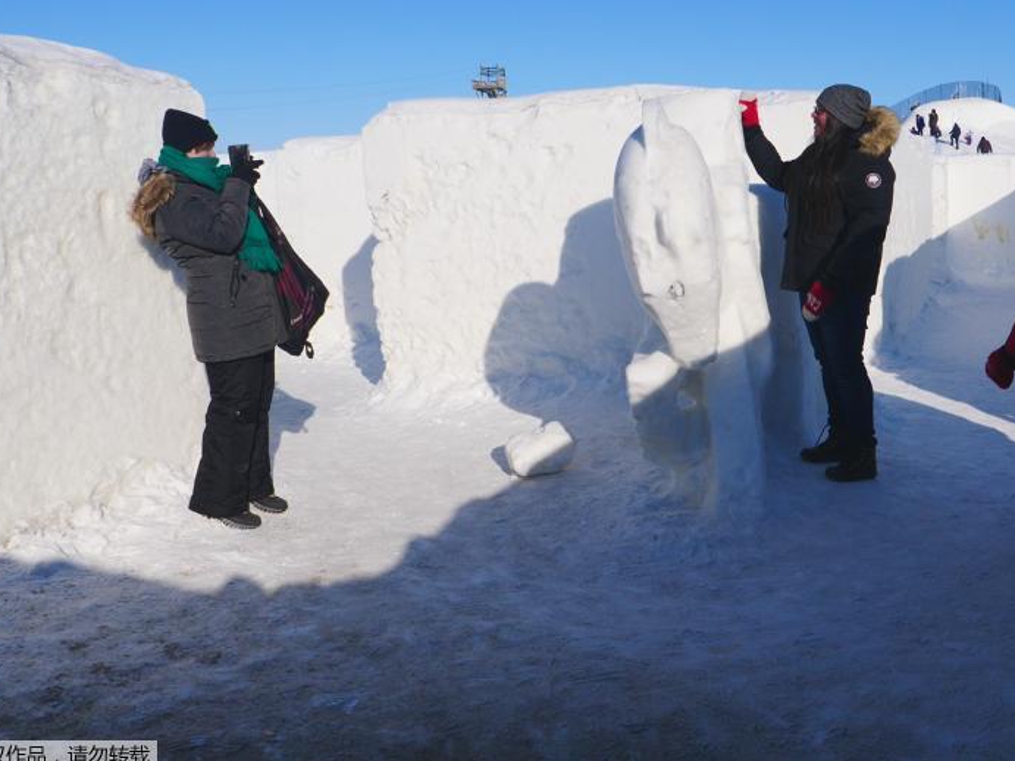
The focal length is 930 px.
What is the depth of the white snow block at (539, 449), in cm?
445.3
